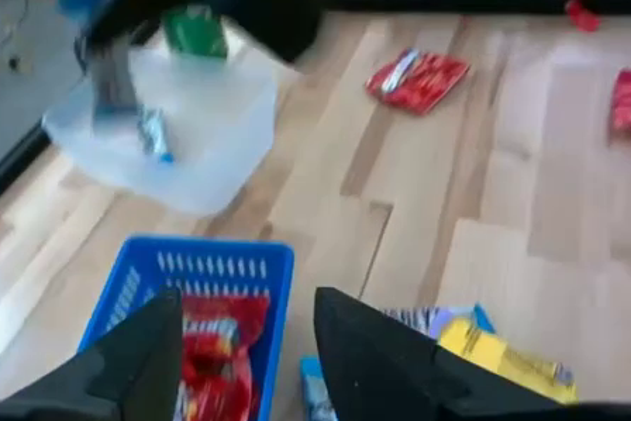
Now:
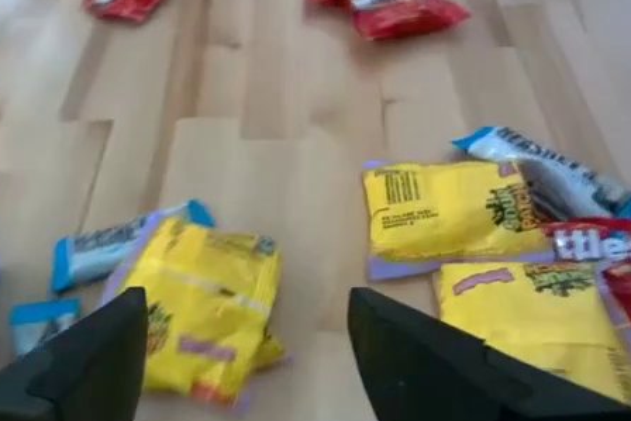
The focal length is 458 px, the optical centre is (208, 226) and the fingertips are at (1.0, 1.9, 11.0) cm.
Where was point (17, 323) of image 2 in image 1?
[306, 373]
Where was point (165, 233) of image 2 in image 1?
[459, 334]
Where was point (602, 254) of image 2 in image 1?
out of view
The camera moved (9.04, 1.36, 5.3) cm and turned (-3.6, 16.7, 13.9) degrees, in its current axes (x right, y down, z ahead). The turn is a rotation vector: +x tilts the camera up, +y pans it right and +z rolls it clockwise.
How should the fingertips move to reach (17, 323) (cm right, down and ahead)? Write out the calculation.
In image 1: (306, 373)
Lens distortion: small
Without the rotation = (306, 373) rotated by (3.6, -16.7, -13.9) degrees = (199, 328)
Parallax in x = 199 - 17 = 182 px
Pixels from centre = 199 - 208 = -9 px
Depth = (focal length × move right - pixels from centre × move ahead) / parallax = (458 × 9.04 - (-9) × 5.3) / 182 = (4140.32 - (-47.7)) / 182 = 4188.02 / 182 = 23.0 cm
Right of the camera = (x - centre x) × depth / focal length = (17 - 208) × 23.0 / 458 = -9.6 cm
Down from the camera = (y - centre y) × depth / focal length = (323 - 226) × 23.0 / 458 = 4.9 cm
Offset = (right, down, depth) - fingertips = (-9.6, 4.9, 23.0) - (1.0, 1.9, 11.0) = (-10.6, 3.0, 12.0) cm
Would the fingertips close on that exact spot? no
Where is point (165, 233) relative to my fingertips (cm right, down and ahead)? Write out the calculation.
In image 1: (459, 334)
Lens distortion: small
Without the rotation = (459, 334) rotated by (3.6, -16.7, -13.9) degrees = (318, 253)
Parallax in x = 318 - 165 = 153 px
Pixels from centre = 318 - 208 = 110 px
Depth = (focal length × move right - pixels from centre × move ahead) / parallax = (458 × 9.04 - 110 × 5.3) / 153 = (4140.32 - 583) / 153 = 3557.32 / 153 = 23.3 cm
Right of the camera = (x - centre x) × depth / focal length = (165 - 208) × 23.3 / 458 = -2.2 cm
Down from the camera = (y - centre y) × depth / focal length = (233 - 226) × 23.3 / 458 = 0.4 cm
Offset = (right, down, depth) - fingertips = (-2.2, 0.4, 23.3) - (1.0, 1.9, 11.0) = (-3.2, -1.5, 12.3) cm
Would the fingertips close on that exact spot? no
